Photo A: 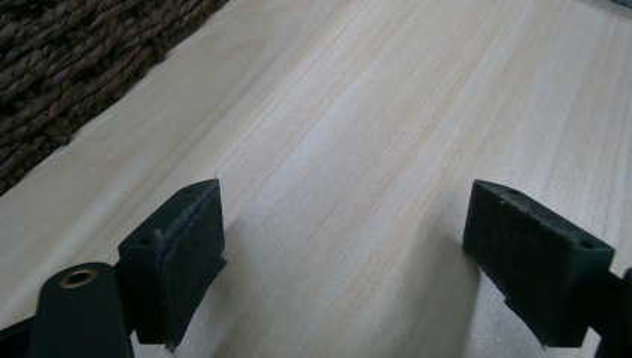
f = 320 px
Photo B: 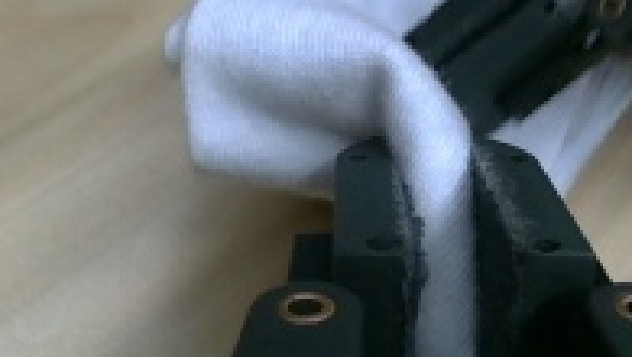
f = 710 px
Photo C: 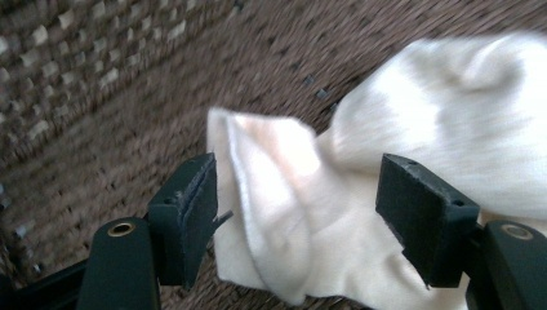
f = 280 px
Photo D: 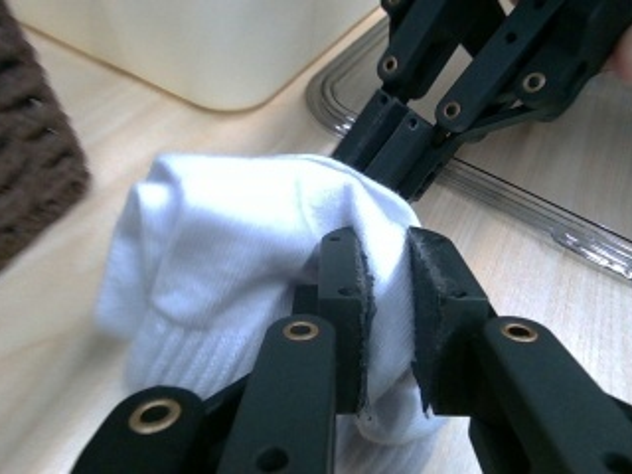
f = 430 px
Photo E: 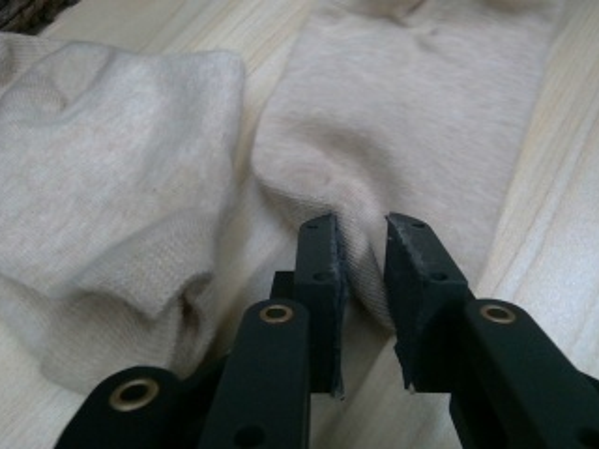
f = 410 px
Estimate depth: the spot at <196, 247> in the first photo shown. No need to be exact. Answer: 72 mm.
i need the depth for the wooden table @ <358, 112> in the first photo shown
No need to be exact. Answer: 130 mm.
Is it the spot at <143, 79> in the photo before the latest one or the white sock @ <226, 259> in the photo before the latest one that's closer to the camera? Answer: The white sock @ <226, 259> in the photo before the latest one.
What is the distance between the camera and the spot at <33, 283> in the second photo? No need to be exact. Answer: 134 mm.
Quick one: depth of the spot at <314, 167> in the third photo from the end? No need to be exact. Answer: 145 mm.
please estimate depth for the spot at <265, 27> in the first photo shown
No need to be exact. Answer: 154 mm.
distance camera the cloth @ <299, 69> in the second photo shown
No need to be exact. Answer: 95 mm.
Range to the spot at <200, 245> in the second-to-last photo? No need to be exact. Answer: 85 mm.
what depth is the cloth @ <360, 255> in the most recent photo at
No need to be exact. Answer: 94 mm.
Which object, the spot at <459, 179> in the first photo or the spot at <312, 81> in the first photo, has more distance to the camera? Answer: The spot at <312, 81> in the first photo.
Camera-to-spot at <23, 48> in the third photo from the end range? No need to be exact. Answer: 120 mm.
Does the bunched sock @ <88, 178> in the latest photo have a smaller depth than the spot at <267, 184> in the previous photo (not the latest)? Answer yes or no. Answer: No.
